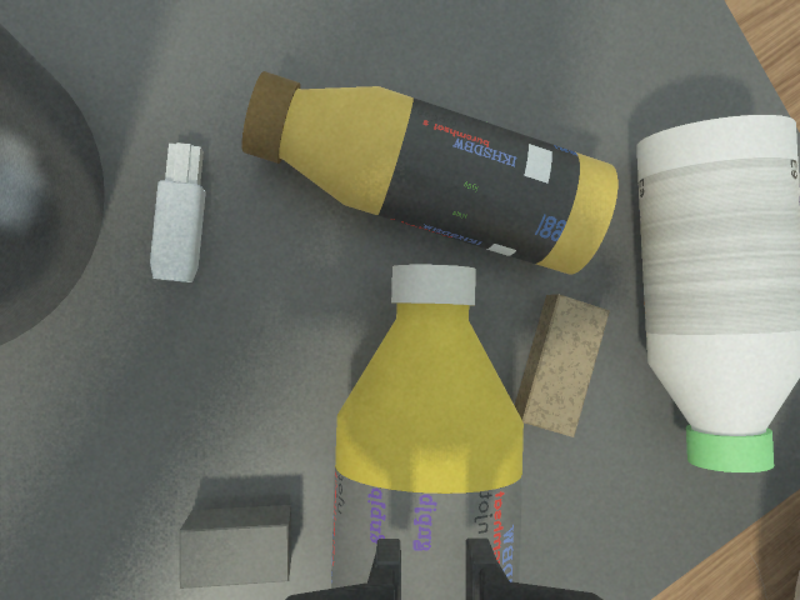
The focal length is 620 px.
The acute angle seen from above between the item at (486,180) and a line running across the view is 16 deg.
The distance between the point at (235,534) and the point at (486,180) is 154 mm.
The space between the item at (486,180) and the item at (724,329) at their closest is 16 mm.
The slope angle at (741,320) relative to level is 23 deg.
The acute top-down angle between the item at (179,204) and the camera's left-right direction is 85 deg.
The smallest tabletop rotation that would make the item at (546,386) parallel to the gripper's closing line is 73 deg.
